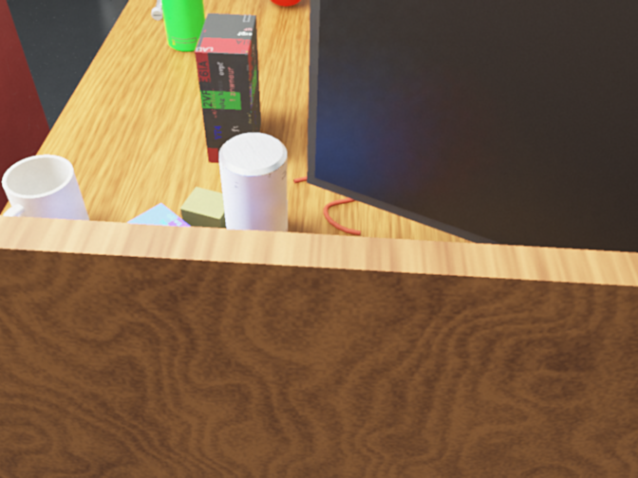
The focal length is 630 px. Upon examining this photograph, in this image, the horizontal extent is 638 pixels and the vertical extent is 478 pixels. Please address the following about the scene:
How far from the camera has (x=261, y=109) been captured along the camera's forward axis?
87.4 cm

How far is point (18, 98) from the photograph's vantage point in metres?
1.254

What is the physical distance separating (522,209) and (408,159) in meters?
0.105

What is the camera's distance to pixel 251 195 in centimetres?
60.9

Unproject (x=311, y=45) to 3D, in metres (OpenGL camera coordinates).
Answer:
(-0.006, 0.159, -0.517)

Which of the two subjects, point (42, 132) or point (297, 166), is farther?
point (42, 132)

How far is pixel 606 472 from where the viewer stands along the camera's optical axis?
395 millimetres

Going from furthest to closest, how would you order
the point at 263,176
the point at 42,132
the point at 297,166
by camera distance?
the point at 42,132, the point at 297,166, the point at 263,176

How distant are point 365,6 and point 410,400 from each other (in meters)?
0.293

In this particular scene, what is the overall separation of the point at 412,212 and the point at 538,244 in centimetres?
11.6

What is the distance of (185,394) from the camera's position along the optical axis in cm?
35.3

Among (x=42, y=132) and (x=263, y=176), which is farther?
(x=42, y=132)

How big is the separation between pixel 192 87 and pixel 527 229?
1.841 ft

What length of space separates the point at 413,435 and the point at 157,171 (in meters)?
0.517

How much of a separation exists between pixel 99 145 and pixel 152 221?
0.663 ft

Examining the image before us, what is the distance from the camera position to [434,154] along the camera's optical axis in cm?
52.9

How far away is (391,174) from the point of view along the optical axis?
56.5cm

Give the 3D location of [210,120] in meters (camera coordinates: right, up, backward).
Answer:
(-0.128, 0.140, -0.743)

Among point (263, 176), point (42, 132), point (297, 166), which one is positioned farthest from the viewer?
point (42, 132)

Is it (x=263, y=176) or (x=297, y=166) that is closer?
(x=263, y=176)

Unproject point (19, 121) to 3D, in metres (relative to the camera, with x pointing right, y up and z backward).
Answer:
(-0.600, 0.235, -1.263)

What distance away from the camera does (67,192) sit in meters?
0.629

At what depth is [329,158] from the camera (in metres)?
0.588
